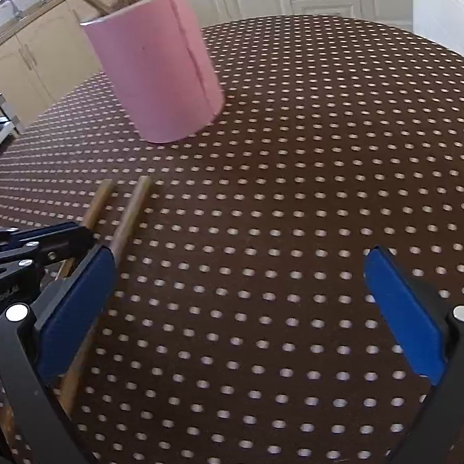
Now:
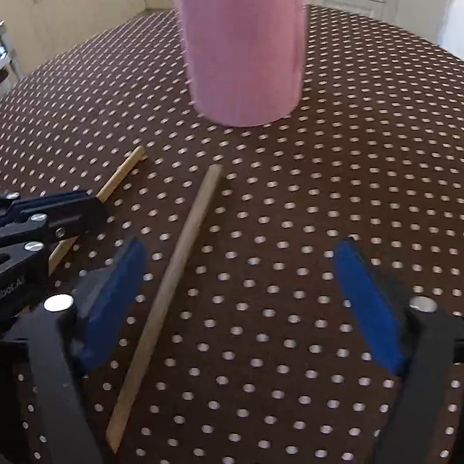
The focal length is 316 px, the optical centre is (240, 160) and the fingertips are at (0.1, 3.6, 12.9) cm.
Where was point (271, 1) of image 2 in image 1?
[157, 33]
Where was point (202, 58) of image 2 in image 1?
[123, 93]
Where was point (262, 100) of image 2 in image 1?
[181, 116]
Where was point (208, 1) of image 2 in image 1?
[109, 48]
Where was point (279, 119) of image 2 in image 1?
[203, 128]
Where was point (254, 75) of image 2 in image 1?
[164, 96]
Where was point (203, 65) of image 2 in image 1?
[126, 98]
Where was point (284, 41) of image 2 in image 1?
[181, 62]
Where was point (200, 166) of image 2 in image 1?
[137, 179]
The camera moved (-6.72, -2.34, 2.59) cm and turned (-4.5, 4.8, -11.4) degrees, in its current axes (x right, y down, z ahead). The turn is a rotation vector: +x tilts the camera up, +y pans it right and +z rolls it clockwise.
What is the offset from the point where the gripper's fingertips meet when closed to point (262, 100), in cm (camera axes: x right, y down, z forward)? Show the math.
Match in image 1: (181, 116)
Lens distortion: small
Without the rotation = (181, 116) rotated by (4.5, -4.8, 11.4) degrees = (165, 76)
Disparity in x = 165 - 262 = -97 px
Pixels from centre = 165 - 240 = -75 px
Depth = (focal length × move right - pixels from centre × move ahead) / disparity = (316 × (-6.72) - (-75) × 2.59) / (-97) = (-2123.52 - (-194.25)) / (-97) = -1929.27 / (-97) = 19.9 cm
Right of the camera = (x - centre x) × depth / focal length = (262 - 240) × 19.9 / 316 = 1.4 cm
Down from the camera = (y - centre y) × depth / focal length = (100 - 160) × 19.9 / 316 = -3.8 cm
Offset = (right, down, depth) - fingertips = (1.4, -3.8, 19.9) - (0.1, 3.6, 12.9) = (1.3, -7.4, 7.0) cm
Is that point where the fingertips would close? no
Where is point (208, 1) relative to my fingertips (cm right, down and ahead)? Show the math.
Match in image 1: (109, 48)
Lens distortion: too large to triangulate
Depth ≈ 14.7 cm
Right of the camera ≈ -1.7 cm
Down from the camera ≈ -8.2 cm
Offset = (right, down, depth) - fingertips = (-1.7, -8.2, 14.7) - (0.1, 3.6, 12.9) = (-1.8, -11.8, 1.8) cm
Is that point where the fingertips would close? no
